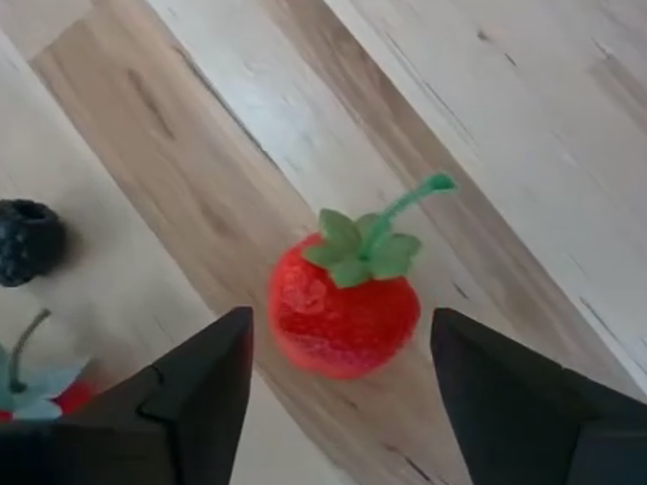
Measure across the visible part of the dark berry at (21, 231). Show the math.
Actual span ≈ 2.5 cm
Endpoints: (21, 199), (21, 283)
Span in pixels = 283 - 199 = 84 px
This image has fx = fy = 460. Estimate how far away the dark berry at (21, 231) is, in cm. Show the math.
Distance = focal length * actual span / span in pixels = 460 * 2.5 / 84 = 13.7 cm
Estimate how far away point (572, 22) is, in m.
0.14
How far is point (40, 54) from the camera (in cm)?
15.3
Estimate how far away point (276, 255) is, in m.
0.14
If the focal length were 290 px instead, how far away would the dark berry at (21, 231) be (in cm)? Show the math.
Distance = focal length * actual span / span in pixels = 290 * 2.5 / 84 = 8.6 cm
